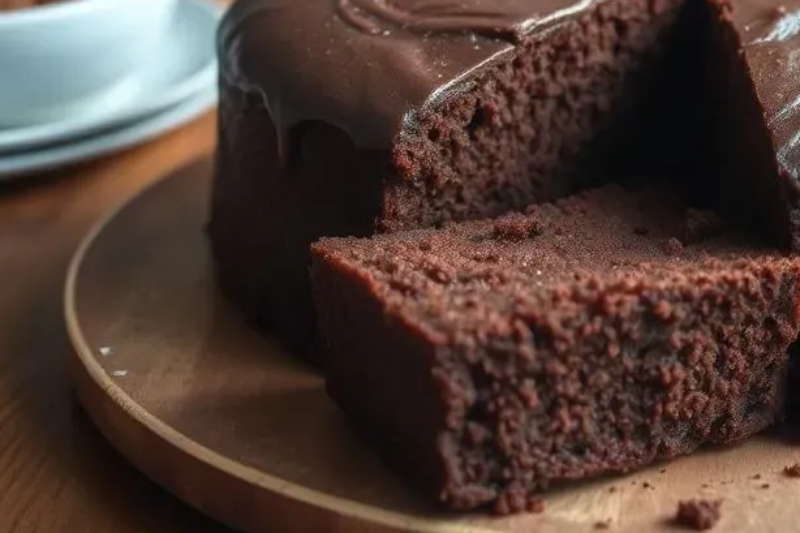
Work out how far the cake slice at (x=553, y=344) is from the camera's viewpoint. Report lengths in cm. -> Estimated at 61.3cm.
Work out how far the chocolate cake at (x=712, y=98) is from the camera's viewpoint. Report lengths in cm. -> Estimated at 70.4cm.
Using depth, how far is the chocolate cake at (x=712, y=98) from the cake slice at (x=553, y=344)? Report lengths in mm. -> The distance is about 114mm.
